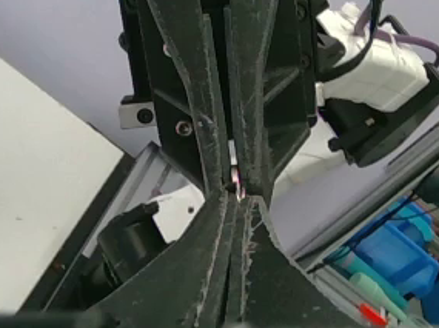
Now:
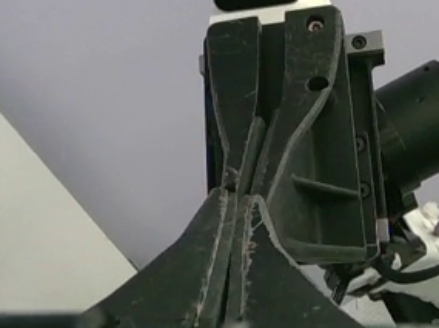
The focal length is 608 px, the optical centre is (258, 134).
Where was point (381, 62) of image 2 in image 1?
moved
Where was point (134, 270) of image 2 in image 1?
[93, 130]
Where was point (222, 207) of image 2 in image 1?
on the gripper
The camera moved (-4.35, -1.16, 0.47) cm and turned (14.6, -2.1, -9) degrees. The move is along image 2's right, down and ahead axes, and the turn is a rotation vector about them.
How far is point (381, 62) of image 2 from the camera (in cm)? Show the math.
Same point in image 1: it moved, so can't triangulate
Depth by eye ≈ 25.7 cm
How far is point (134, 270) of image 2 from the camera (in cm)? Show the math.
Same point in image 1: (93, 130)
Lens distortion: small
Without the rotation = (93, 130) rotated by (-14.6, 2.1, 9) degrees = (103, 262)
Disparity in x = 103 - 134 = -31 px
Pixels from centre = 103 - 258 = -155 px
Depth = (focal length · move right - pixels from centre · move ahead) / disparity = (608 · (-4.35) - (-155) · 0.47) / (-31) = (-2644.8 - (-72.85)) / (-31) = -2571.95 / (-31) = 83.0 cm
